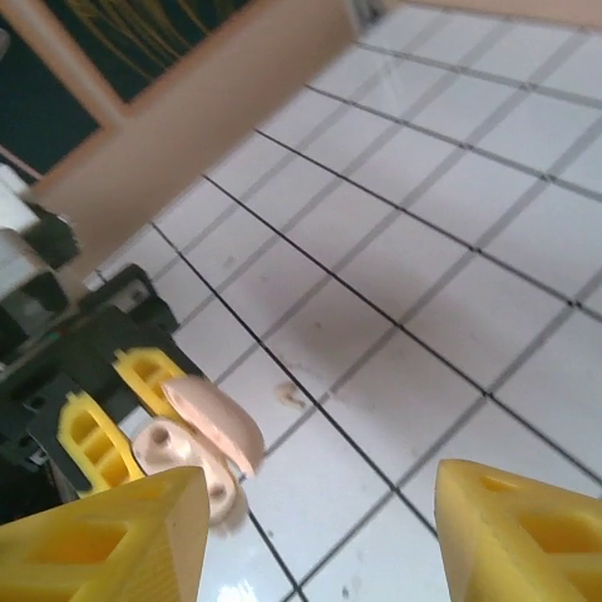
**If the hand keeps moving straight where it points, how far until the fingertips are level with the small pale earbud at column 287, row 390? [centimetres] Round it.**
Around 30 cm.

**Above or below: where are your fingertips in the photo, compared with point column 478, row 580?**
Above.

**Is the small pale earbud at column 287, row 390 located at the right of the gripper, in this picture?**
Nope.

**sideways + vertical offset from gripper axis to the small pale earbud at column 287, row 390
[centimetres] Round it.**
Left: 2 cm / down: 20 cm.

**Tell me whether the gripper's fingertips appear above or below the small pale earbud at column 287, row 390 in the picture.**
Below.

